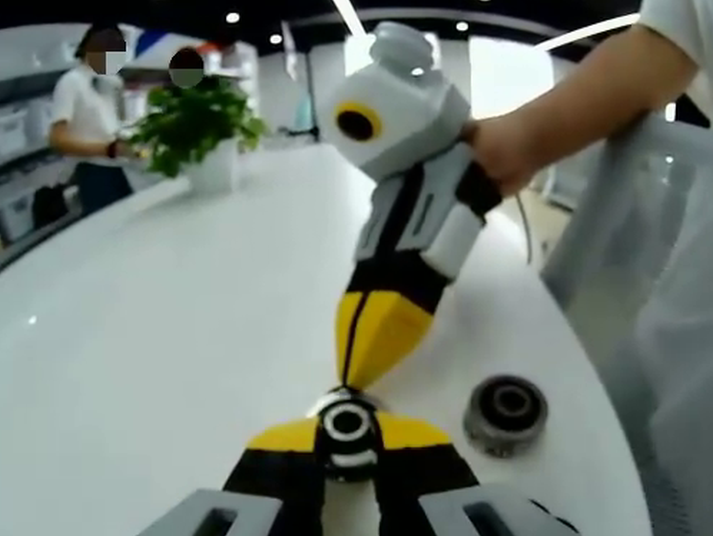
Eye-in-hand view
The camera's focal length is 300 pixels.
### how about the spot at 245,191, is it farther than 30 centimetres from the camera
yes

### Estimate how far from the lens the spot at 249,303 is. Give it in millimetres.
241 millimetres

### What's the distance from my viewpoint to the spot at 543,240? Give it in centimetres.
210.9 centimetres

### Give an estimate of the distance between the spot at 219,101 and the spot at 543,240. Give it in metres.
2.373 metres

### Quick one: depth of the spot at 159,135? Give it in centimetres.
55.7 centimetres

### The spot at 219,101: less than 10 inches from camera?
no

